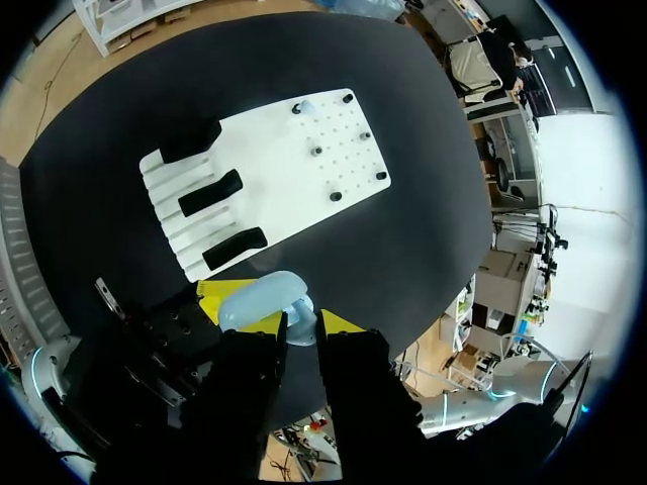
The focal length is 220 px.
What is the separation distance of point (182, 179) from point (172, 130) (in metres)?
0.065

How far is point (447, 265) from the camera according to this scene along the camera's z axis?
379 mm

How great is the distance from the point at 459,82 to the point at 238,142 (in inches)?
81.55

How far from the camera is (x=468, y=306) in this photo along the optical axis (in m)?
1.327

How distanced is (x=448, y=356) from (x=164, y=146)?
258.4 centimetres

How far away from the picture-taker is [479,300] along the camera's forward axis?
133.5 centimetres

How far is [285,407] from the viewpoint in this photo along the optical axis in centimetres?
27.5

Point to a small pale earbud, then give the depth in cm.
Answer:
[300, 329], 9.9 cm

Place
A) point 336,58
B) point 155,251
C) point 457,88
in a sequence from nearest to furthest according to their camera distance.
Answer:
point 155,251 < point 336,58 < point 457,88

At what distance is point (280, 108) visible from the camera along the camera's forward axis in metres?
0.225

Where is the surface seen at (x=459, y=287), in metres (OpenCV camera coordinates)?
(0.358, 0.125, 0.412)

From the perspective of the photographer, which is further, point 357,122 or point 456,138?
point 456,138

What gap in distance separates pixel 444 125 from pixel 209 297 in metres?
0.501

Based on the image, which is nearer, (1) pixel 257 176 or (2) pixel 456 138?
(1) pixel 257 176

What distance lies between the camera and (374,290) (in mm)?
309

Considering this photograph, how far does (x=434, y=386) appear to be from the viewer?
1723 millimetres

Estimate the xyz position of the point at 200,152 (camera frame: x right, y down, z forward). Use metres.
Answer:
(-0.113, -0.087, 0.188)

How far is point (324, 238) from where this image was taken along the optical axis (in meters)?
0.268
